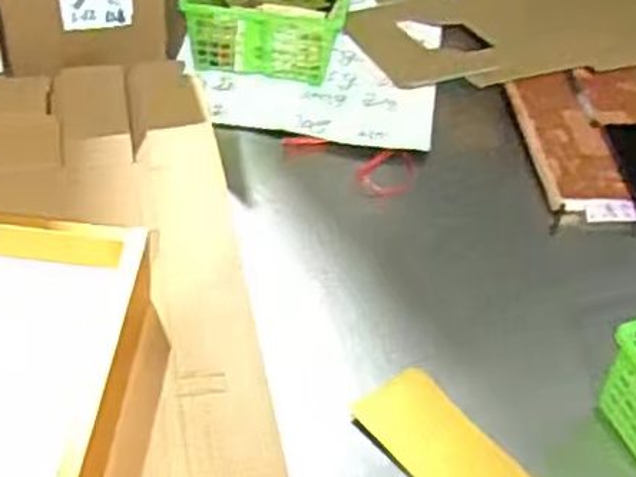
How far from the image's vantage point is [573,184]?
1023 mm

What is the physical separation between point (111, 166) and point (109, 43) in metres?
0.22

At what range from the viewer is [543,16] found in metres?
1.24

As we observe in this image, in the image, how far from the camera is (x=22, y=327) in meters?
0.62

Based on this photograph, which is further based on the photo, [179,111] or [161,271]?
[179,111]

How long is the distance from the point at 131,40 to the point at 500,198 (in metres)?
0.46

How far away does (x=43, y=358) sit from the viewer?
0.60 m

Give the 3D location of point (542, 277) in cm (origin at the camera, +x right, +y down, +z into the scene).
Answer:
(23.6, 4.6, 97.9)

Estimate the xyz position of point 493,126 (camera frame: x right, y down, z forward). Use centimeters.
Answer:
(20.1, -12.8, 108.9)

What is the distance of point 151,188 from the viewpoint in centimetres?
84.3

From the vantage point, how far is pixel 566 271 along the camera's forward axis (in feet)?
3.21

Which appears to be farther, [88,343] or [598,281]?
[598,281]

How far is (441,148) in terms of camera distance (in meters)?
1.07

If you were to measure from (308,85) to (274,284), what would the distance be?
35.0 cm

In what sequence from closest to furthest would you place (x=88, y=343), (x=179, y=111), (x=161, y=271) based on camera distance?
(x=88, y=343)
(x=161, y=271)
(x=179, y=111)

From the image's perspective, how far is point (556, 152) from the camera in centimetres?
105.9

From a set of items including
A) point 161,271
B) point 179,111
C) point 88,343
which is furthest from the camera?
point 179,111

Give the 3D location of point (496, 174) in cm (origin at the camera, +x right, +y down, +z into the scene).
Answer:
(19.7, -7.0, 104.5)

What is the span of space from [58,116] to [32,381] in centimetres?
40.8

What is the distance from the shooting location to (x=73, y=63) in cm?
102.0

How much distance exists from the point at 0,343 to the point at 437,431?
393mm

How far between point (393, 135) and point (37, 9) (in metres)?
0.44
